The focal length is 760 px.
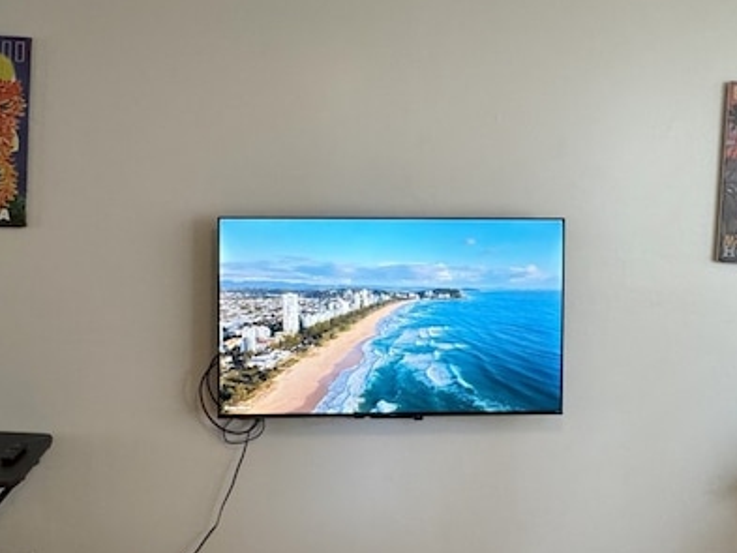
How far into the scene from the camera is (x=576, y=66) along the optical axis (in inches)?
98.7

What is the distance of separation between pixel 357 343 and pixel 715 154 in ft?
4.47

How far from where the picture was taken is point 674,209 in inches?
102

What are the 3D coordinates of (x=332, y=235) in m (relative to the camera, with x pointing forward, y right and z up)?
(2.38, -0.11, 0.13)

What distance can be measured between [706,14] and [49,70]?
2.17 meters

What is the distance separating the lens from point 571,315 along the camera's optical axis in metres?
2.58

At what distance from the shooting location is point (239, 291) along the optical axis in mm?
2343

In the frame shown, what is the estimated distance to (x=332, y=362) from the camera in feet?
7.85

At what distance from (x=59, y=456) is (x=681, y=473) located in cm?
207

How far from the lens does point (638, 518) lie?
268 centimetres

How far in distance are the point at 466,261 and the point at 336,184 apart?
0.48 meters

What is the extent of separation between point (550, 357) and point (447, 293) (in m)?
0.39

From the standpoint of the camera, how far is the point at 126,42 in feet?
7.69

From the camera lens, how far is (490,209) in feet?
8.26

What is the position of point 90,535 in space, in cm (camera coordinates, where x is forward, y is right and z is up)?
(249, -90, -83)

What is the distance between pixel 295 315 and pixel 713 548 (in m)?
1.64

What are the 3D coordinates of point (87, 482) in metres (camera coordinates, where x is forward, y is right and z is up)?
(2.47, -0.91, -0.66)

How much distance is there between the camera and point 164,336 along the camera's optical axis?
8.04 ft
